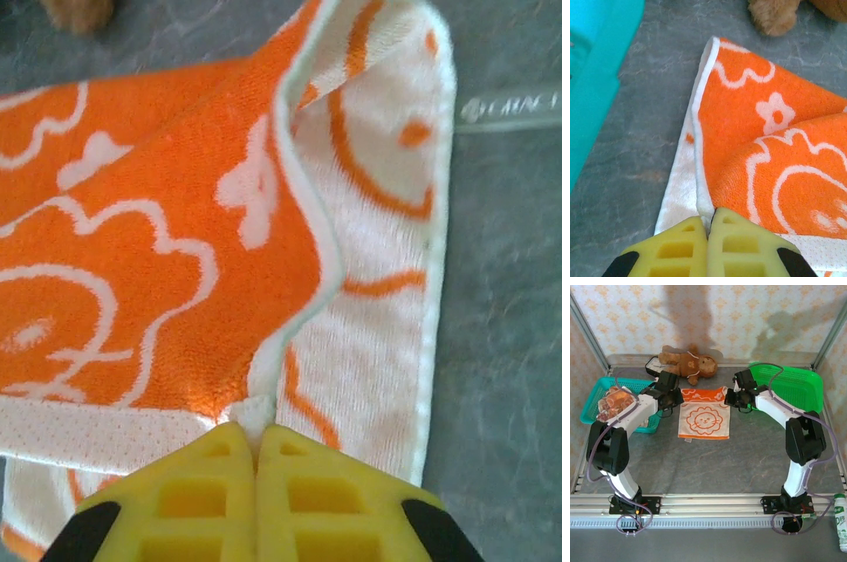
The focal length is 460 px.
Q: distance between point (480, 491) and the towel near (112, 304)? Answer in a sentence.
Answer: My estimate is 15.5 centimetres.
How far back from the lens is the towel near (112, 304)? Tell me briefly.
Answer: Estimated at 17.7 centimetres.
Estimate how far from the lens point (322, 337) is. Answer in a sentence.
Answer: I'd estimate 19.7 centimetres.
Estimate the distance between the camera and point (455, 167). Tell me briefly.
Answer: 17.7 centimetres.
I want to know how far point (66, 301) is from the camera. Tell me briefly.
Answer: 18.4 centimetres or so.
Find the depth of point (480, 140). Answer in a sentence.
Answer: Point (480, 140) sits about 17.3 centimetres away.
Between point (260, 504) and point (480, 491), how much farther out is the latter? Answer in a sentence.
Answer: Point (480, 491) is 10.8 centimetres farther back.
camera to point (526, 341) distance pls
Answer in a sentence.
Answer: I'd estimate 16.6 centimetres.
